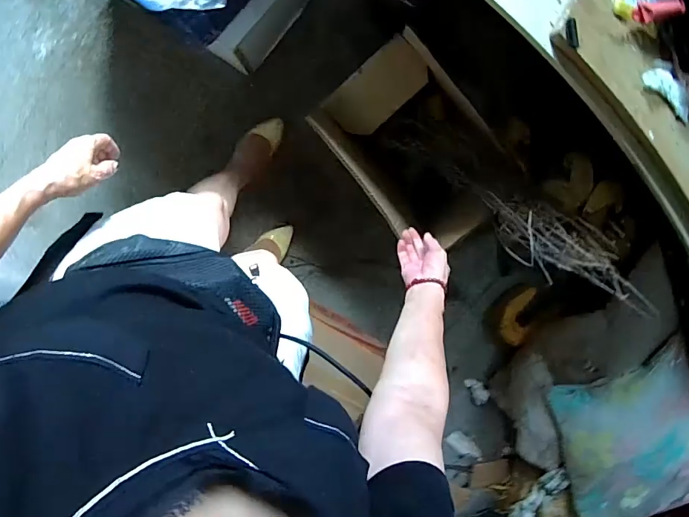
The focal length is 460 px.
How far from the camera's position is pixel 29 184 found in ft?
1.220

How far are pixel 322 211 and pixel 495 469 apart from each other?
1.129m

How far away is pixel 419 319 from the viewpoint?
0.543m

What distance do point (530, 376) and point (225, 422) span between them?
1294 mm

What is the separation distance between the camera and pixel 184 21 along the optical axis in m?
1.083

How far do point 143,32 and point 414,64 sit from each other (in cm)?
74.4

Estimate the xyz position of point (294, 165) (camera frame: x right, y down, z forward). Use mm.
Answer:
(-132, -250, 1216)

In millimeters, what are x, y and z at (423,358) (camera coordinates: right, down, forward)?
(88, 107, 485)

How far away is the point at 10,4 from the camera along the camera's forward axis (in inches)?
38.38

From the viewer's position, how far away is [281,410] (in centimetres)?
26.4

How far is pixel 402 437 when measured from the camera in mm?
371

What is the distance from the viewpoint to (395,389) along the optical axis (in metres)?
0.446

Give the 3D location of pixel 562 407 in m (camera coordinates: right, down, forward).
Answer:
(0.670, 0.434, 1.210)

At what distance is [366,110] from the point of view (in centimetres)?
92.6

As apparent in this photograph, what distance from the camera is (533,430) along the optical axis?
129.9 cm
